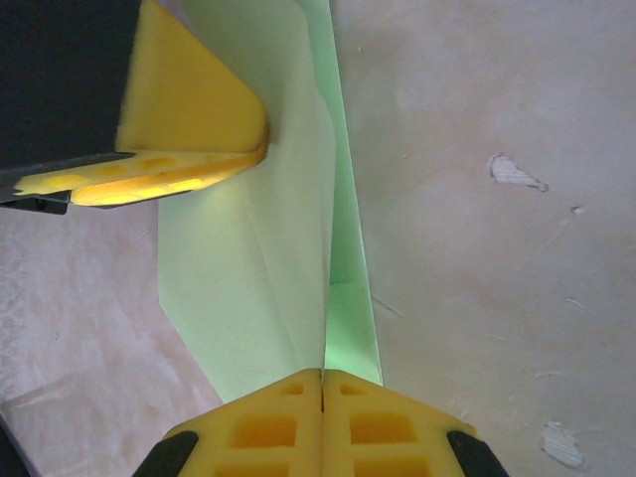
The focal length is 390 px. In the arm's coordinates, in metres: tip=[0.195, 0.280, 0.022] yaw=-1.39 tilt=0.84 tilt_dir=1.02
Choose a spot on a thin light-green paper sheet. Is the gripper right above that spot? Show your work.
Thin light-green paper sheet: at (250, 295)
Where the gripper would land: (350, 379)
Offset right in the picture ≈ -0.039 m
Offset up in the picture ≈ 0.020 m
Picture right, in the arm's axes = (cos(yaw), sin(yaw)) = (cos(-1.39), sin(-1.39)) = (0.180, -0.984)
Picture up, in the arm's axes = (-sin(yaw), cos(yaw)) = (0.984, 0.180)
Move = offset right × picture right + offset up × picture up = -0.039 × (0.180, -0.984) + 0.020 × (0.984, 0.180) = (0.013, 0.042) m
Target = tip + move = (0.195, 0.280) + (0.013, 0.042) = (0.208, 0.322) m
Distance to move = √(0.013² + 0.042²) = 0.044 m
Lined up (within 0.02 m)? 0.044 ≥ 0.02, so no
